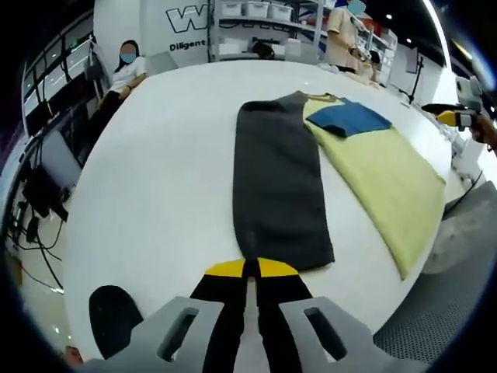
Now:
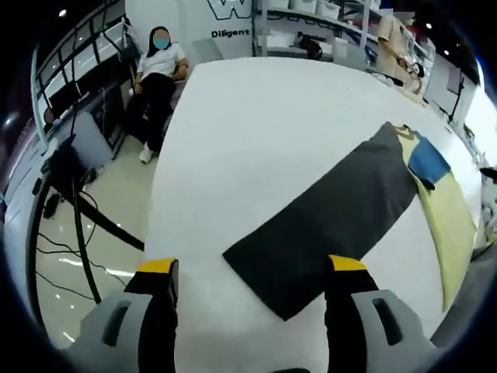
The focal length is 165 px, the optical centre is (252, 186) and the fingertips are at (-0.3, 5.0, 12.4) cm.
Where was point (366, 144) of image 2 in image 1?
[253, 103]
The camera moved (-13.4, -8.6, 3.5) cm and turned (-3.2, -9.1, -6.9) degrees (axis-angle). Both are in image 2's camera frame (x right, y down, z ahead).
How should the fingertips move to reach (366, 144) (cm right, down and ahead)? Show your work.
In image 1: (253, 103)
Lens distortion: too large to triangulate
Depth ≈ 23.3 cm
Right of the camera ≈ 20.1 cm
Down from the camera ≈ -7.4 cm
From the fingertips = (right, down, depth) - fingertips = (20.1, -7.4, 23.3) - (-0.3, 5.0, 12.4) = (20.4, -12.4, 10.9) cm
Between the fingers? no
